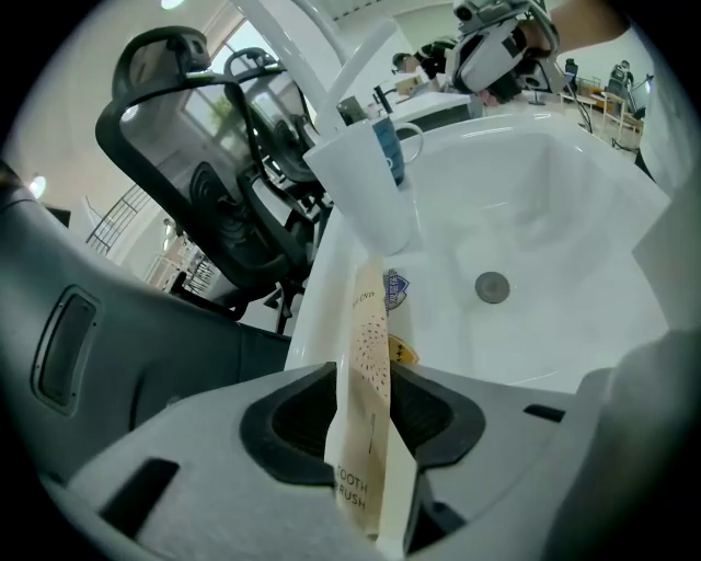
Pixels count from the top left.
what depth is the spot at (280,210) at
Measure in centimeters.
50.3 cm
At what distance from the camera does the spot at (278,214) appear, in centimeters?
49.3 cm
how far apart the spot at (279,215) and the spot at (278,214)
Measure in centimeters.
0.5 cm
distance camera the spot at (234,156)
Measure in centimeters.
36.8 cm
